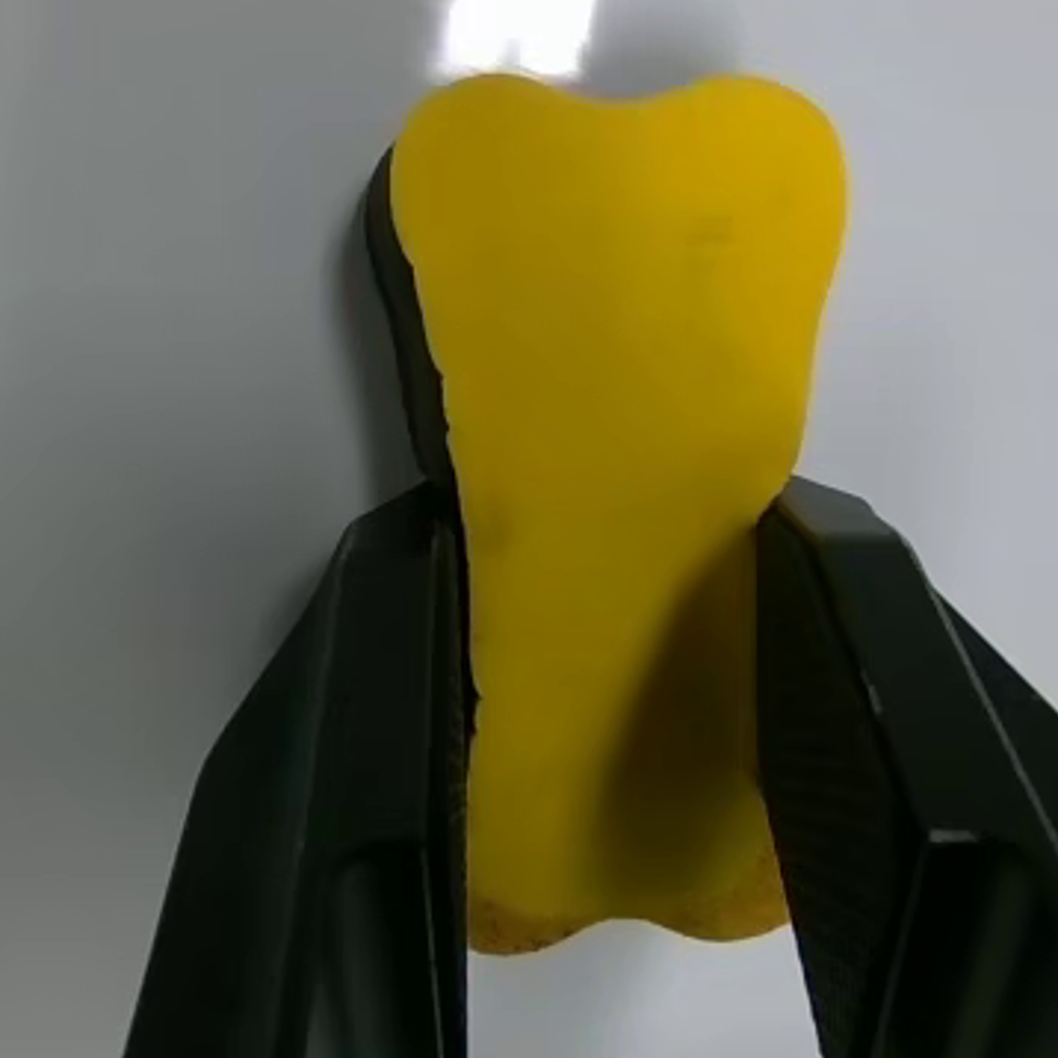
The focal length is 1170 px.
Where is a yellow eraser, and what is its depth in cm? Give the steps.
Position in the image: (616, 385)
Endpoints: (619, 101), (619, 917)
Span in the image = 917 − 101 = 816 px
Physical span ≈ 6.3 cm
Distance from the camera = focal length × physical span ÷ span in the image = 1170 × 6.3 ÷ 816 = 9.0 cm
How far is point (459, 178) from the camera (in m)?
0.082
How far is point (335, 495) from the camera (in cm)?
10.3
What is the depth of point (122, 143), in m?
0.094
